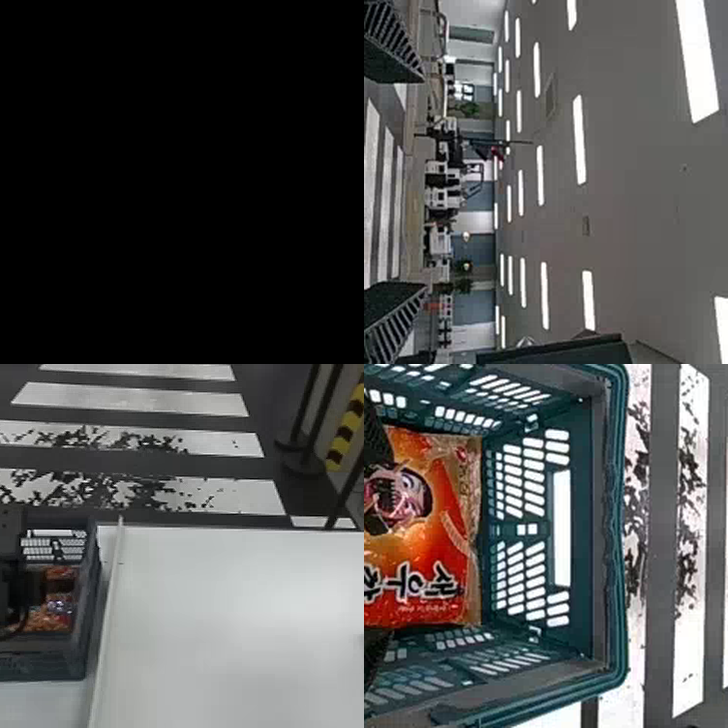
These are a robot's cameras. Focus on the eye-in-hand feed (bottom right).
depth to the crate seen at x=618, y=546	0.23 meters
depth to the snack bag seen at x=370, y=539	0.21 meters
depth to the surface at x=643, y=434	1.89 meters
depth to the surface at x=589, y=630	0.24 meters
